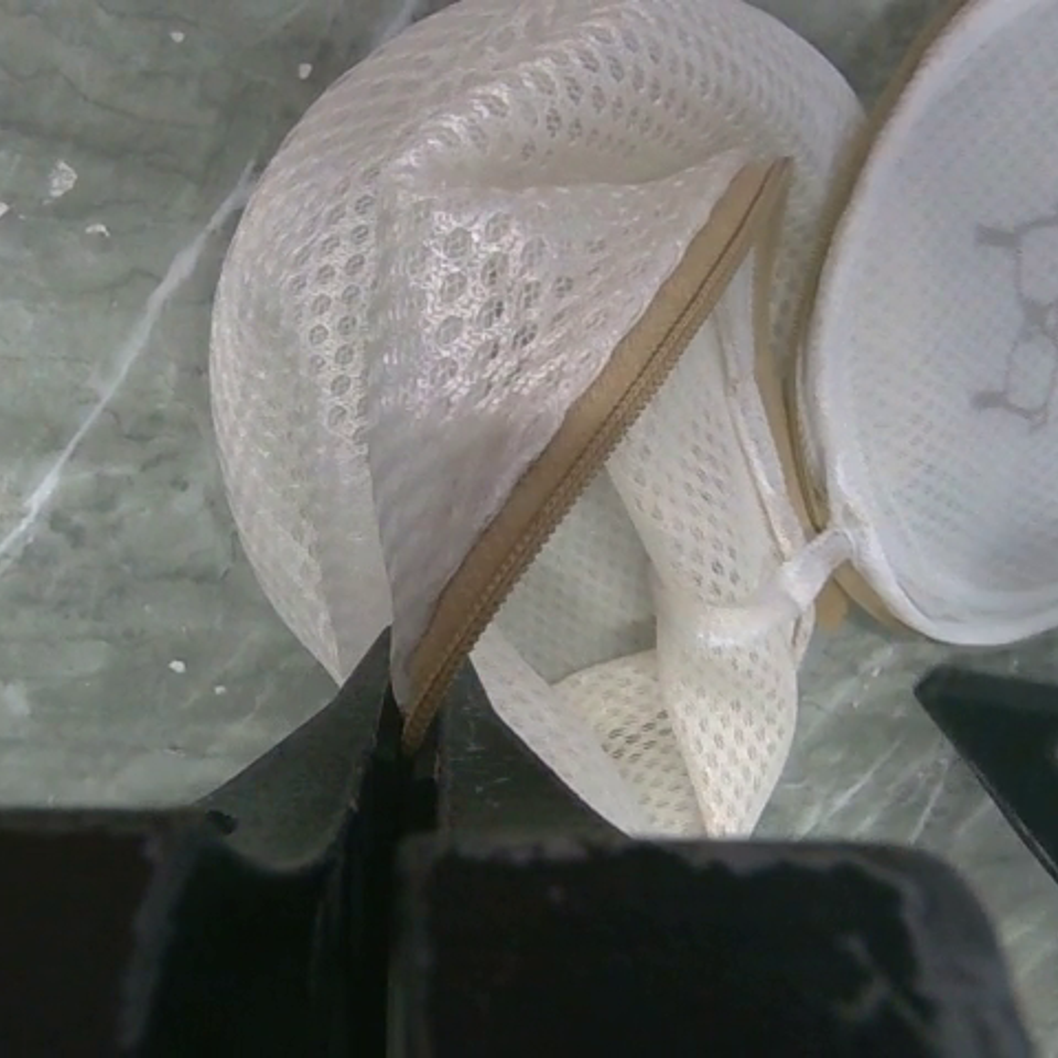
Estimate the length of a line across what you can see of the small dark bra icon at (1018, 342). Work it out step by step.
Physical size ≈ 4.5 cm
Endpoints: (1012, 413), (1029, 222)
Apparent size = √((1029 − 1012)² + (413 − 222)²) = 192 px
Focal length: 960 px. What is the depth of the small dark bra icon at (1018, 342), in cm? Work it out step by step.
Depth = focal length × physical size ÷ apparent size = 960 × 4.5 ÷ 192 = 22.5 cm
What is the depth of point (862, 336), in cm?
20.1
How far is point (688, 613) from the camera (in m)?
0.207
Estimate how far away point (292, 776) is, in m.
0.087
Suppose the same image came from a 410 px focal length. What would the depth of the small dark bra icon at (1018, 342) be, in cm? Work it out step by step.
Depth = focal length × physical size ÷ apparent size = 410 × 4.5 ÷ 192 = 9.6 cm
